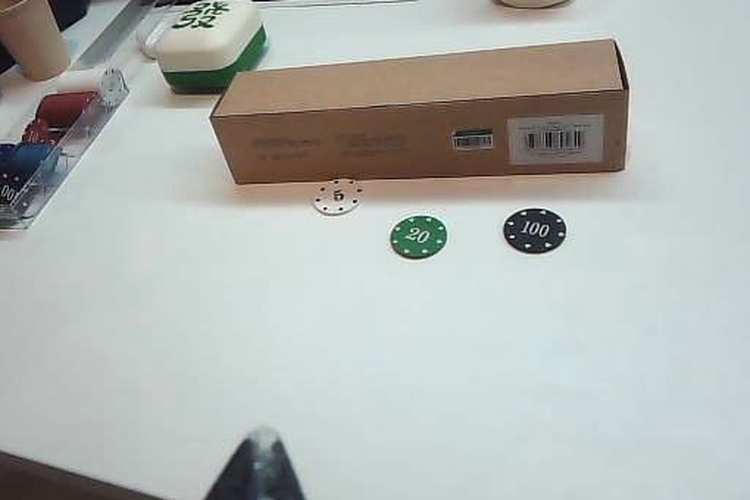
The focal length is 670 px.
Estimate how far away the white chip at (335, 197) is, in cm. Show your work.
Actual size: about 3.7 cm
Endpoints: (313, 197), (361, 197)
Size in pixels = 361 - 313 = 48 px
Distance = focal length * actual size / size in pixels = 670 * 3.7 / 48 = 51.6 cm
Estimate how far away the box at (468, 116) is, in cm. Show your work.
Actual size: about 29.0 cm
Endpoints: (218, 137), (627, 103)
Size in pixels = sqrt((627 - 218)^2 + (137 - 103)^2) = 410 px
Distance = focal length * actual size / size in pixels = 670 * 29.0 / 410 = 47.4 cm
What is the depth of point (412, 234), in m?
0.46
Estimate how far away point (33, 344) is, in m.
0.46
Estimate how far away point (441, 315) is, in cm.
40.5
